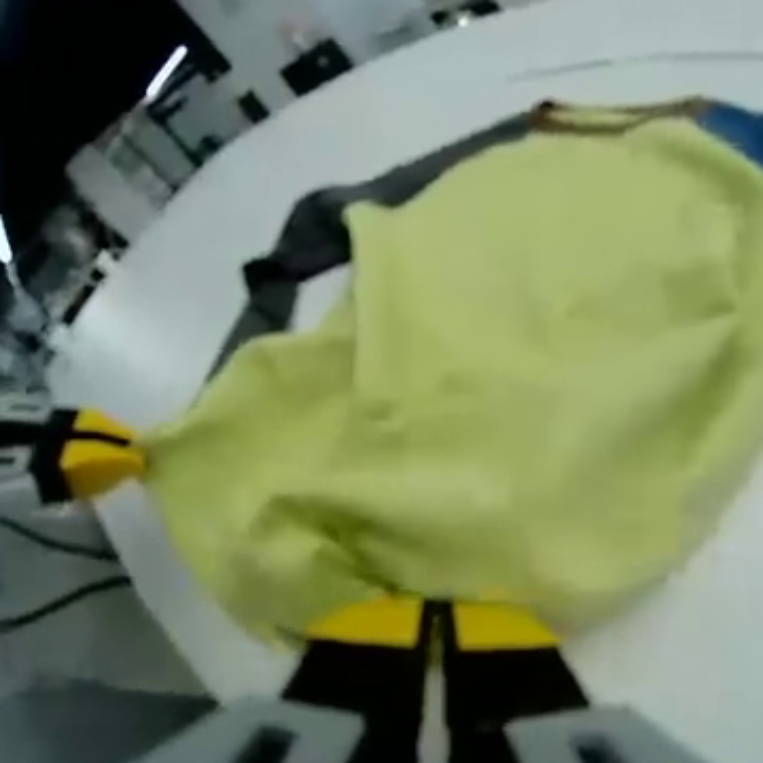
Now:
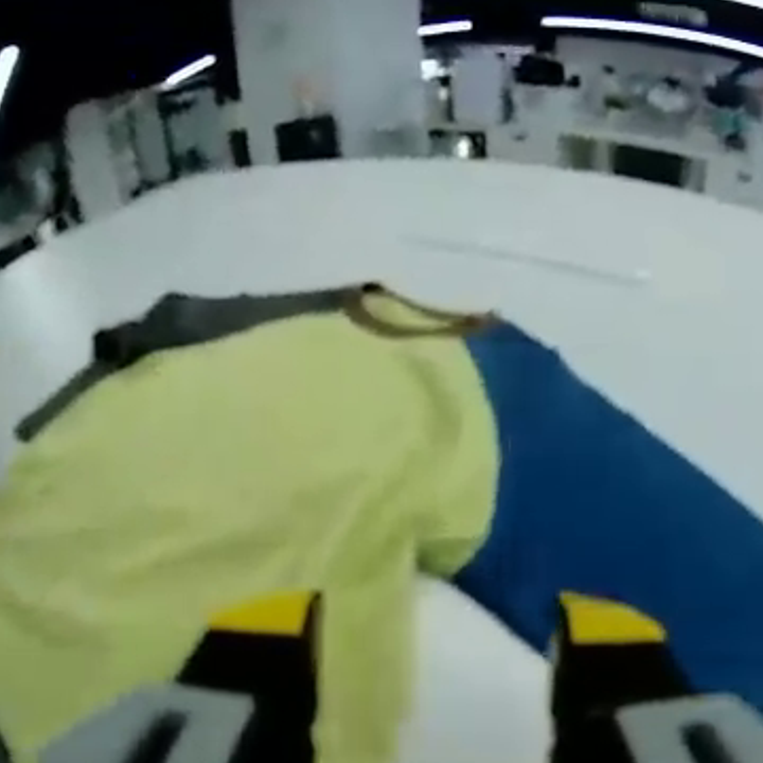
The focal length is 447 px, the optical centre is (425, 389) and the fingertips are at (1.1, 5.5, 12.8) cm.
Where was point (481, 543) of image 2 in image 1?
out of view
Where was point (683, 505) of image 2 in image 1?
out of view
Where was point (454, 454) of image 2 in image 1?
out of view
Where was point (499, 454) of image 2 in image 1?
out of view
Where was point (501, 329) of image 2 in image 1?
[713, 106]
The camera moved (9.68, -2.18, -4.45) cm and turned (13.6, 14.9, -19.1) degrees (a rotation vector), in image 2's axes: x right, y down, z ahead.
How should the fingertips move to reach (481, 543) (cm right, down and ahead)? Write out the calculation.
Same point in image 1: out of view, so can't triangulate
Estimated depth: about 18.9 cm
Right of the camera: about 2.5 cm
Down from the camera: about 6.8 cm
Offset = (right, down, depth) - fingertips = (2.5, 6.8, 18.9) - (1.1, 5.5, 12.8) = (1.4, 1.3, 6.1) cm
Would the fingertips close on that exact spot? no
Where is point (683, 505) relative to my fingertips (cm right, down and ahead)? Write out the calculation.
Same point in image 1: out of view, so can't triangulate
Estimated depth: about 19.3 cm
Right of the camera: about 13.0 cm
Down from the camera: about 5.8 cm
Offset = (right, down, depth) - fingertips = (13.0, 5.8, 19.3) - (1.1, 5.5, 12.8) = (11.9, 0.3, 6.5) cm
Would the fingertips close on that exact spot? no
